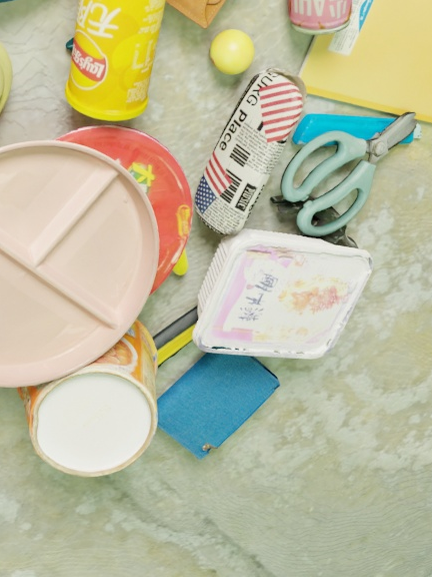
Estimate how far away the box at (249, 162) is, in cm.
86.7
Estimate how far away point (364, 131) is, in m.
0.936
